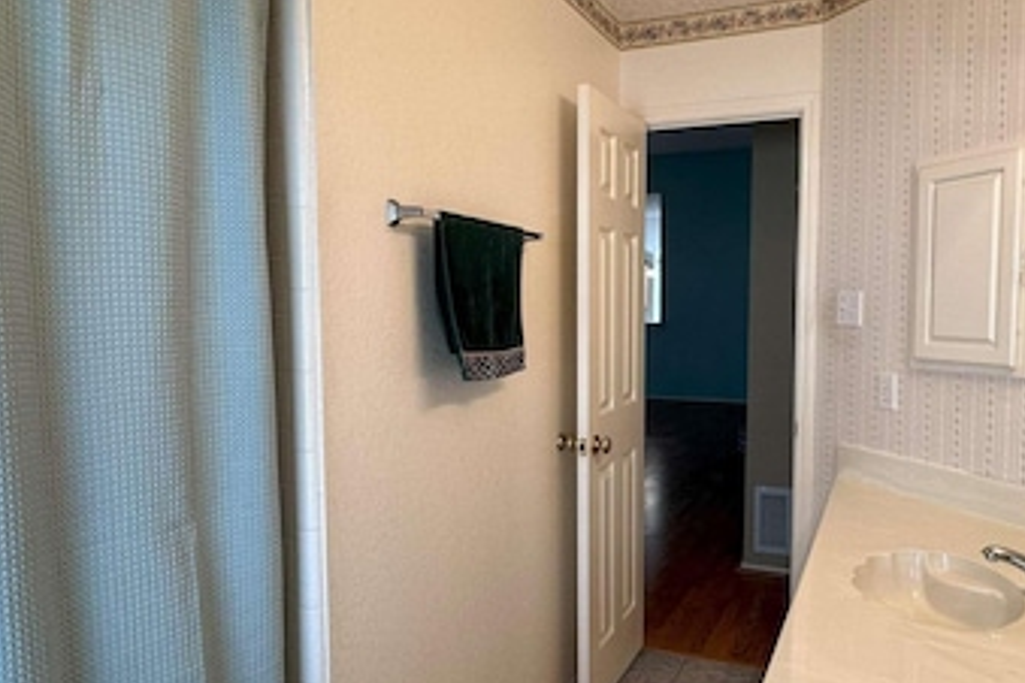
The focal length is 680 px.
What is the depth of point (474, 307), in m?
1.60
